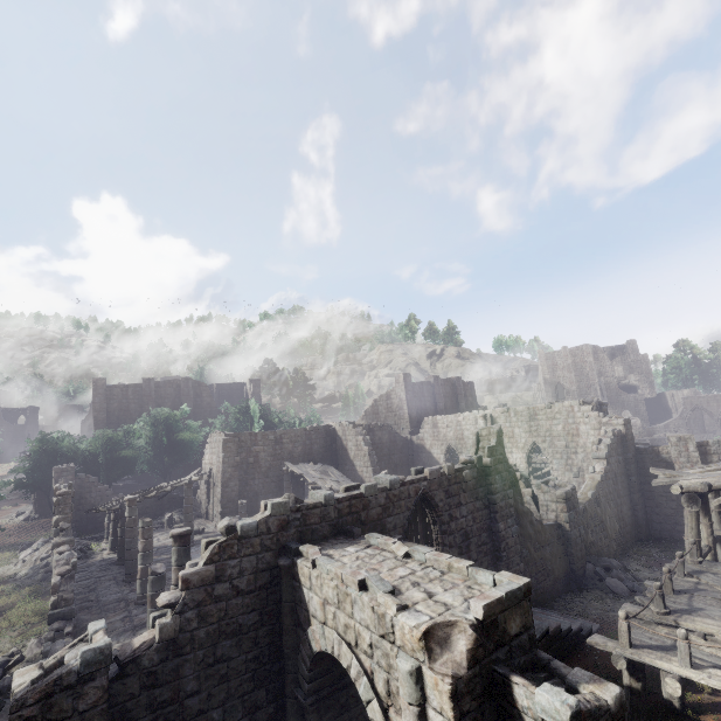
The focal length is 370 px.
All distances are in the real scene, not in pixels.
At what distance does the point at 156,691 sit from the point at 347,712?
429 centimetres

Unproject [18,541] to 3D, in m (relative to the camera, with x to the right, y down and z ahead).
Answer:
(-26.05, 13.94, 27.92)

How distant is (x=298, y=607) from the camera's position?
28.6ft

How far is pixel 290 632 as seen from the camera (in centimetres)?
877

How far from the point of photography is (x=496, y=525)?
14.7 meters

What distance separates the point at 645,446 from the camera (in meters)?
24.9

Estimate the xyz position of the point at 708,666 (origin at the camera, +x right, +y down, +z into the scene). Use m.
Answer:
(7.38, 6.55, 7.87)

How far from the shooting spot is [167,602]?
313 inches

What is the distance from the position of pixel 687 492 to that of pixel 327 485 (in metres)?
18.6

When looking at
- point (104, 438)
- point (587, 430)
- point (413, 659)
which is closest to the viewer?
point (413, 659)

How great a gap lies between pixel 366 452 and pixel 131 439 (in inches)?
923

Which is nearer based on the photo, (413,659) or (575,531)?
(413,659)

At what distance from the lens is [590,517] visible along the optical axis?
20173 millimetres

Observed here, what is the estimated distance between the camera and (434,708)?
17.0 ft

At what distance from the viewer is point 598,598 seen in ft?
52.3

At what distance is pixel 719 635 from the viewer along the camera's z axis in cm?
893

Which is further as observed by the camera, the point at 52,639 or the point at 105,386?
the point at 105,386

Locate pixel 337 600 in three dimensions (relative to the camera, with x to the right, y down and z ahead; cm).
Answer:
(-47, 481, 733)

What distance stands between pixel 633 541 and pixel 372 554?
74.9 ft

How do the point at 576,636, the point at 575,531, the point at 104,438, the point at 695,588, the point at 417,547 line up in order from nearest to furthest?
1. the point at 417,547
2. the point at 695,588
3. the point at 576,636
4. the point at 575,531
5. the point at 104,438

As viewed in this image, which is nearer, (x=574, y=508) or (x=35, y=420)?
(x=574, y=508)

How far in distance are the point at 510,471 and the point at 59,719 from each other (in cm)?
1555

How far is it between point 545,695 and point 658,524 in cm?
2609
